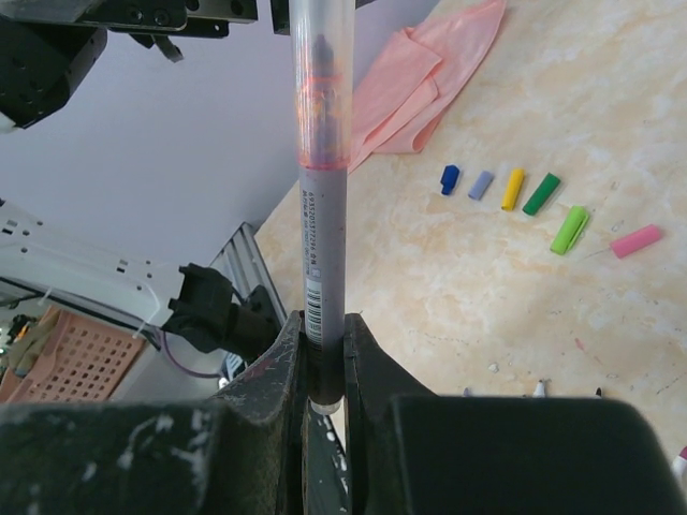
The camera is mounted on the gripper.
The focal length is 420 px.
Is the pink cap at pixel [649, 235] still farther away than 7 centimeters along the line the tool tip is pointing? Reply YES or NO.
YES.
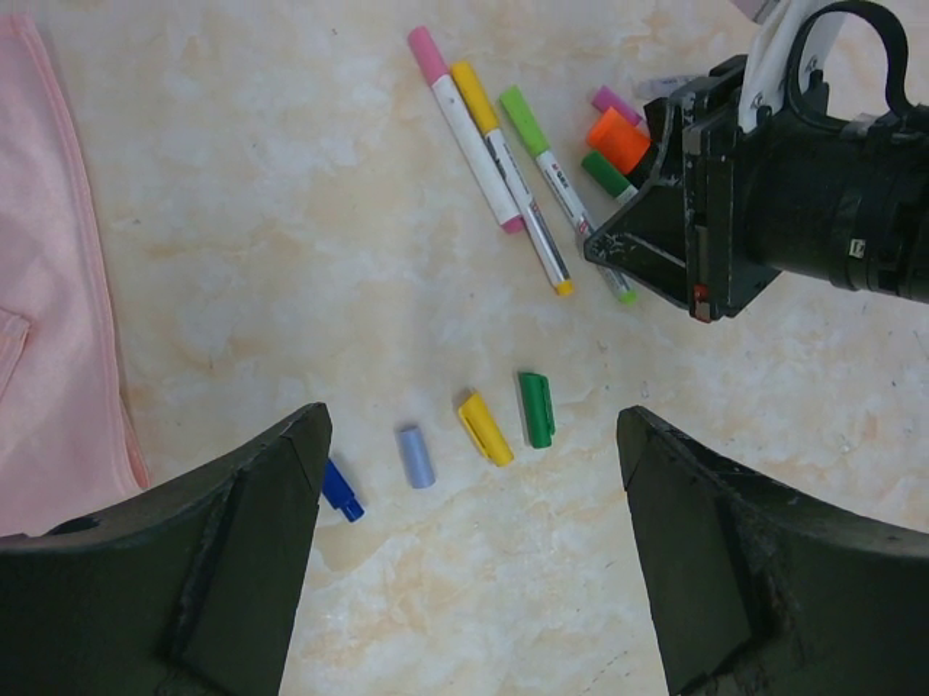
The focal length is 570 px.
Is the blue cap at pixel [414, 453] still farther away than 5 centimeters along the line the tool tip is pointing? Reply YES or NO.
YES.
